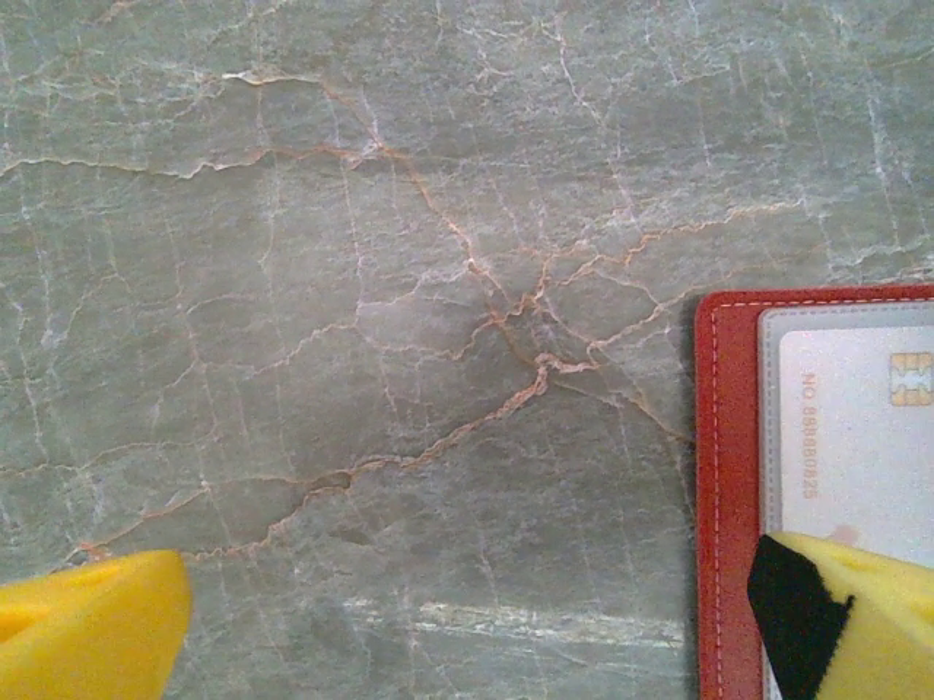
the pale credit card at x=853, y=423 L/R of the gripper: Right
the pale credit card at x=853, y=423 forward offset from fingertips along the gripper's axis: 4.3 cm
